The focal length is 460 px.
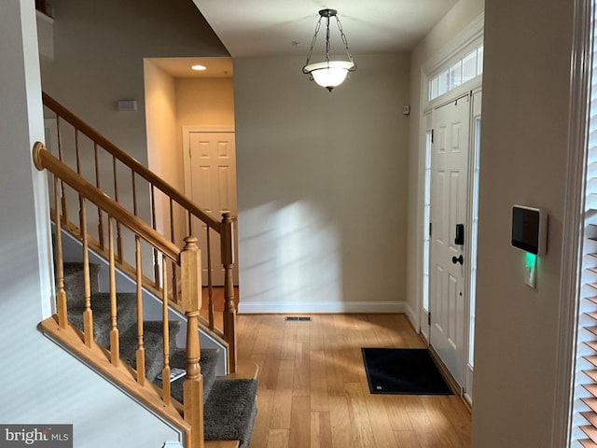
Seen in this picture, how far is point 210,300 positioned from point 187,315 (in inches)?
44.1

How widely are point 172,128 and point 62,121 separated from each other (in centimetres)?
125

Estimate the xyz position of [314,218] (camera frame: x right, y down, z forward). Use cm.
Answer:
(17, -5, 477)

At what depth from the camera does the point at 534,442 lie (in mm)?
1472

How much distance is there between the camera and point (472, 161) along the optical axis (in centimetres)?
288

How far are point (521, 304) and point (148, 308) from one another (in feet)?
7.79

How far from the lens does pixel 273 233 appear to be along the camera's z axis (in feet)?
15.7

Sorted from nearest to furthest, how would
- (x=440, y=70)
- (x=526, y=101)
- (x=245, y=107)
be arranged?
1. (x=526, y=101)
2. (x=440, y=70)
3. (x=245, y=107)

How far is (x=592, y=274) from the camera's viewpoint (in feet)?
4.05

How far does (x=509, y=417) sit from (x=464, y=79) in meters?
2.25

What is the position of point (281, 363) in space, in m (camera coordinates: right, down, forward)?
(-0.14, 1.12, 3.66)

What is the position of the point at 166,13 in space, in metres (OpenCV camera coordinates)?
(-1.30, -2.07, 4.50)

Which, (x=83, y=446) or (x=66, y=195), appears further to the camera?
(x=66, y=195)

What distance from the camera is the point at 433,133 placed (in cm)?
381

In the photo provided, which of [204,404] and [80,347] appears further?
[204,404]

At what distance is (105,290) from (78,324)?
0.76 meters

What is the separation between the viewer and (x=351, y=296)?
16.0 feet

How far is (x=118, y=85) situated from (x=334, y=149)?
89.3 inches

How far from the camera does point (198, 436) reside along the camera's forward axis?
2.17 m

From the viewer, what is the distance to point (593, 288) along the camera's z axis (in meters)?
1.24

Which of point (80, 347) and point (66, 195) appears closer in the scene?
point (80, 347)

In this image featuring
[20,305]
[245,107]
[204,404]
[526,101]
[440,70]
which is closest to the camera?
[526,101]

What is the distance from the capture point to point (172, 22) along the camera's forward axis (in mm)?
4520
